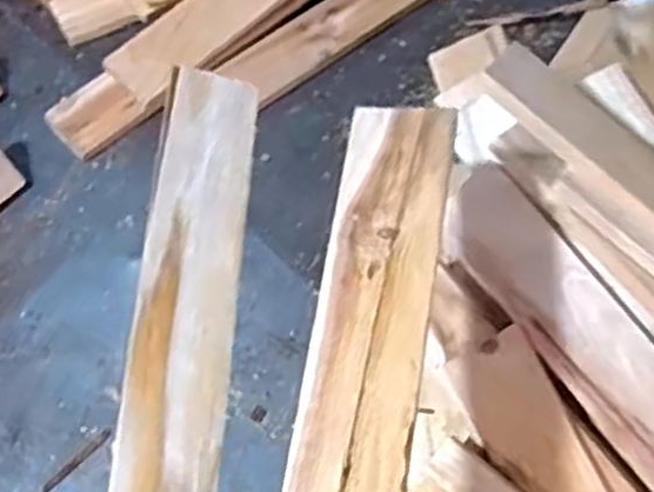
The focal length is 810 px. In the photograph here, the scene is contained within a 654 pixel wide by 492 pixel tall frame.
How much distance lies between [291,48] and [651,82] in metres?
0.37

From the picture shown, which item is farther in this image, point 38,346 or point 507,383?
point 38,346

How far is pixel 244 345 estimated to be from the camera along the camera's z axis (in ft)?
2.53

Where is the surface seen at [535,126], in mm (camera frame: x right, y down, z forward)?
(155, -88, 638)

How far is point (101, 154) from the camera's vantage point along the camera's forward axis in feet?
2.82

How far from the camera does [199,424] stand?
520 millimetres

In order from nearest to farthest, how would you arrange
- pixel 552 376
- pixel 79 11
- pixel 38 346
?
pixel 552 376 < pixel 38 346 < pixel 79 11

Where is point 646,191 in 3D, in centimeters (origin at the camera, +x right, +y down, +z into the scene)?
(24.2, -4.0, 64.9)

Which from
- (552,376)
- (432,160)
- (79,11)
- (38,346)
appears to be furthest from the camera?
(79,11)

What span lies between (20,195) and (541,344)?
537mm

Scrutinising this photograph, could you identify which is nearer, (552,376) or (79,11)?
(552,376)

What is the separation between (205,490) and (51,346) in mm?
326

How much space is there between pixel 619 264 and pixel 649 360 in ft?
0.24

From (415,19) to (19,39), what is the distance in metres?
0.46

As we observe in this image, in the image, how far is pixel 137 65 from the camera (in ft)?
2.88

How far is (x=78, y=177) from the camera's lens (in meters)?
0.85

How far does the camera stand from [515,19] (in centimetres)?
95.3

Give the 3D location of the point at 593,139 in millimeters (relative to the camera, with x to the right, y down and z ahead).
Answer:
(206, -81, 664)

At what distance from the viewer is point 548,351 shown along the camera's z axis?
639 mm

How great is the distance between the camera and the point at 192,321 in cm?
54.7

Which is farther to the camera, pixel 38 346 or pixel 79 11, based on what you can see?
pixel 79 11

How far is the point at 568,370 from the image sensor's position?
24.90 inches

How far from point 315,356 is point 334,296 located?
40 mm
